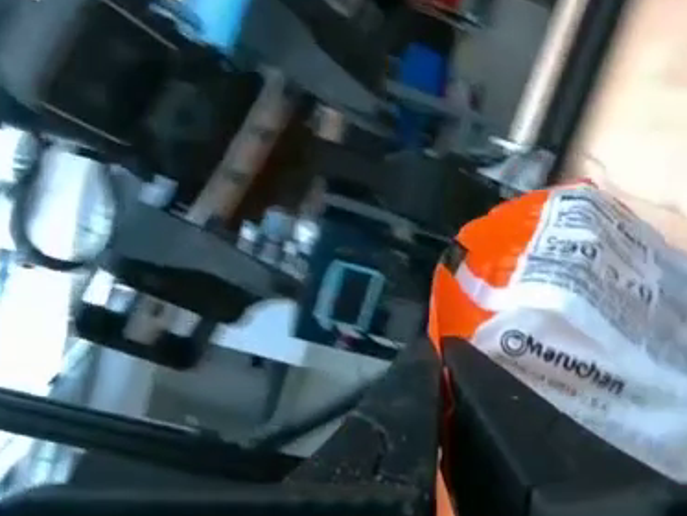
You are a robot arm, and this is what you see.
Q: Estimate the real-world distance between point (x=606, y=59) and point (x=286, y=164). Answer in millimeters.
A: about 484 millimeters
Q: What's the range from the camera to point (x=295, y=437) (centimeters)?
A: about 67.7 centimeters
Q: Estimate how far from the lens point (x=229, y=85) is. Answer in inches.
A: about 9.1 inches
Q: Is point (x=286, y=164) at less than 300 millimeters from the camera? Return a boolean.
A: true
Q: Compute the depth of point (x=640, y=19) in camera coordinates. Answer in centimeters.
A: about 54.9 centimeters
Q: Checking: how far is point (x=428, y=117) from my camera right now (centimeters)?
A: about 325.9 centimeters
